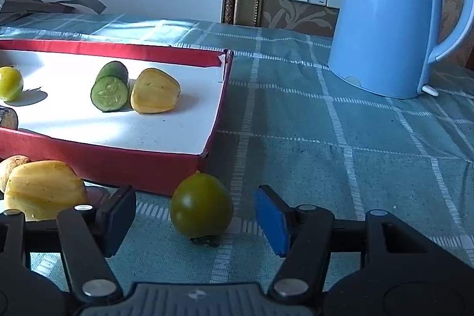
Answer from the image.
To grasp the green tomato, the gripper must open about 1.3 inches.
The image puts the green tomato at a depth of 6.5 inches.
The distance between the camera and the teal checked cloth comes out to 10.0 inches.
